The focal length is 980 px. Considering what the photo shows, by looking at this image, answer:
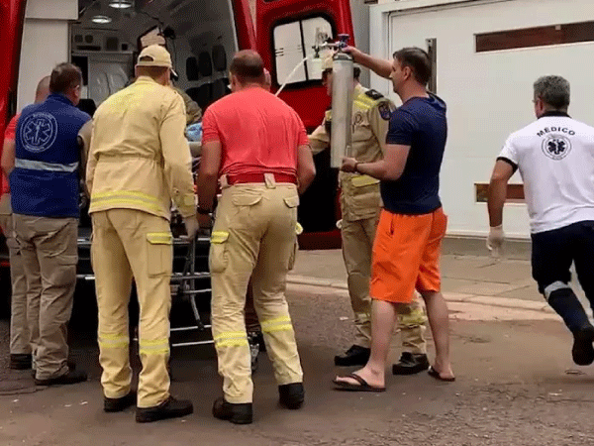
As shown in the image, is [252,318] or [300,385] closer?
[300,385]

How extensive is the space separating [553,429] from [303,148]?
73.2 inches

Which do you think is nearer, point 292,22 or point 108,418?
point 108,418

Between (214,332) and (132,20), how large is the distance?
570cm

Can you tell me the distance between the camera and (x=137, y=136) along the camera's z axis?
4.80 meters

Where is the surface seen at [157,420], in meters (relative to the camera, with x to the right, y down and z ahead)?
(-0.68, 0.96, 4.77)

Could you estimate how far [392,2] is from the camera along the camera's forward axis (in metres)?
11.5

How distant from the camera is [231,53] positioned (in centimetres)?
786

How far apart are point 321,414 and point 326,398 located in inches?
12.3

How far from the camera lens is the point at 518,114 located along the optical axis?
1044 cm

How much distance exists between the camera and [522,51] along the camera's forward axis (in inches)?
408

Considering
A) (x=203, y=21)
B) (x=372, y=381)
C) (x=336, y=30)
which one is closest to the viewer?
(x=372, y=381)

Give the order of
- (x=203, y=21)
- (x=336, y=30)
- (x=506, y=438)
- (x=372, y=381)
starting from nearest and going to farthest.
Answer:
(x=506, y=438) < (x=372, y=381) < (x=336, y=30) < (x=203, y=21)

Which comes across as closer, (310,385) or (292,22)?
(310,385)

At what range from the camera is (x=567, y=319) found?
18.2ft

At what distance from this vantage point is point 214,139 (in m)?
4.84

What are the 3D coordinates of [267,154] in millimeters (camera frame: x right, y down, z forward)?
(-146, -343, 4885)

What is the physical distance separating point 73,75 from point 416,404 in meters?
2.65

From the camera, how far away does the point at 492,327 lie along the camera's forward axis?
286 inches

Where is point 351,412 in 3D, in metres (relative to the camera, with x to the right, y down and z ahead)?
(0.28, 0.95, 4.94)

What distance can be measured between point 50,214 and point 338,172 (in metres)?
2.05

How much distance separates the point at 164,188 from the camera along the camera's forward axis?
4.88 m

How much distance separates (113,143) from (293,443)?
170 centimetres
